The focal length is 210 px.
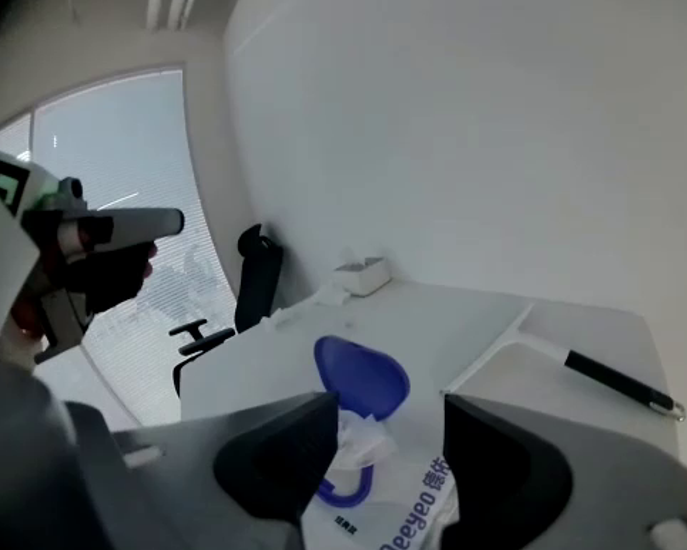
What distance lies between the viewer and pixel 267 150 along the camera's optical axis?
93.2 centimetres

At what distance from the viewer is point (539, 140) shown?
22.1 cm

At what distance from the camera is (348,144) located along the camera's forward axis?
54.7cm

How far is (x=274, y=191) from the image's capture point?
100.0 cm

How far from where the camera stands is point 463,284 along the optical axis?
1.388ft

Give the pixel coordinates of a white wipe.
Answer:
[354, 432]

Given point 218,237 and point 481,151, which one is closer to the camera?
point 481,151

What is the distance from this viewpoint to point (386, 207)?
521mm

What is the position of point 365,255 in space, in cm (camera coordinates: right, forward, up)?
(6.6, 65.0, 5.9)

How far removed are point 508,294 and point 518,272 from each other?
52 millimetres

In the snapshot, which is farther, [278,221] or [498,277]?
[278,221]

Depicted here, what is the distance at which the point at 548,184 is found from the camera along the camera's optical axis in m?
0.234

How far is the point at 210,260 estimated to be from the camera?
1.388 metres

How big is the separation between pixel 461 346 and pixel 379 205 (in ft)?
1.299

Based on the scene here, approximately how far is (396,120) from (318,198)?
0.388m

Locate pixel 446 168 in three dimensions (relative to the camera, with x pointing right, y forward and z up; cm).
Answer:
(19.2, 36.7, 21.2)

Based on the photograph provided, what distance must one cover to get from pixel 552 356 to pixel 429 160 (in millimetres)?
410

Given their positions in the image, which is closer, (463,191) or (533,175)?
(533,175)
